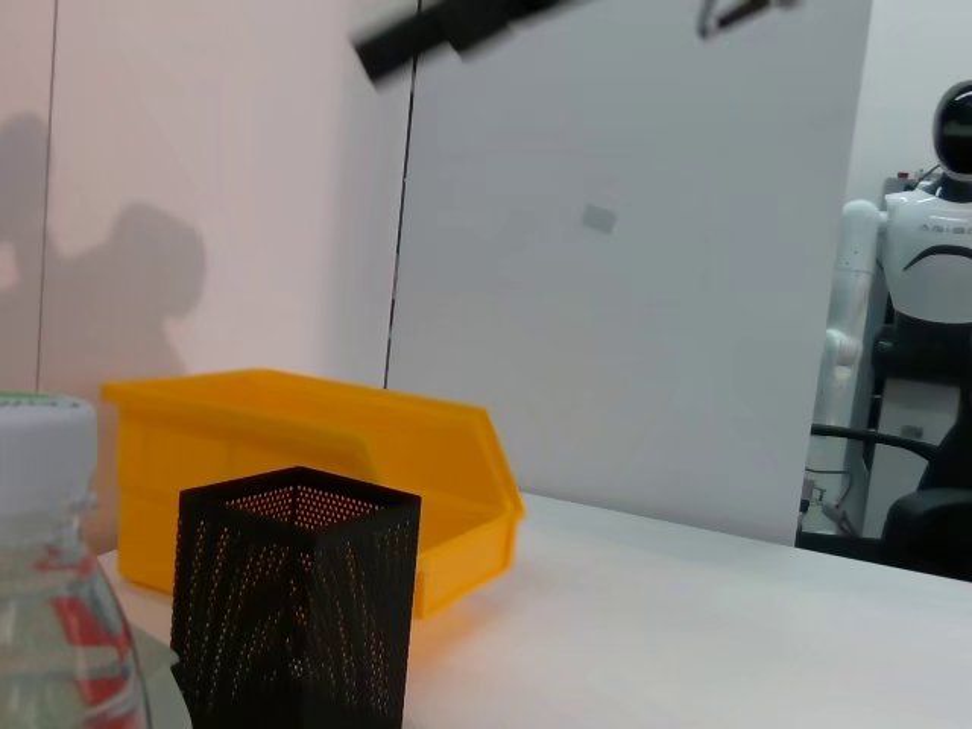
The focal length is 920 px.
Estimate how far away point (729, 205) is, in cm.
78.2
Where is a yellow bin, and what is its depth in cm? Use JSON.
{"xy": [306, 447], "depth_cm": 46.7}
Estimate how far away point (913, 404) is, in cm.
232.0
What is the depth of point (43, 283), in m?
0.555
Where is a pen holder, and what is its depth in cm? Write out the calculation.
Pixel: (296, 609)
Opposite edges: (174, 594), (412, 605)
Size in pixels = √((412 - 174)² + (605 - 594)²) = 238 px
Real size ≈ 9.6 cm
Depth = focal length · real size / size in pixels = 920 · 9.6 / 238 = 37.1 cm
